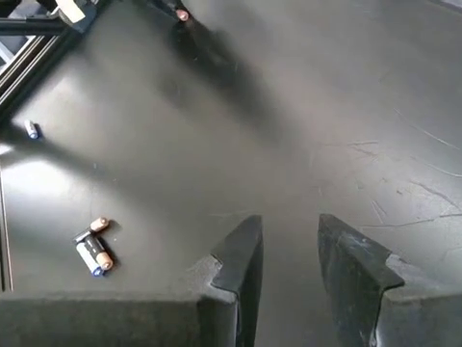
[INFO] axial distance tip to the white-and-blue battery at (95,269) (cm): 13.8
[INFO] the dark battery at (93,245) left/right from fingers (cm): 16.7 to the left
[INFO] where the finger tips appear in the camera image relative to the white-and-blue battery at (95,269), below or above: above
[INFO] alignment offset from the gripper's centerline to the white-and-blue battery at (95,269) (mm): 158 to the left; 122 down
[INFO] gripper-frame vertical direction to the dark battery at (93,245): down
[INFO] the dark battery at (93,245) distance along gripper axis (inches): 6.2
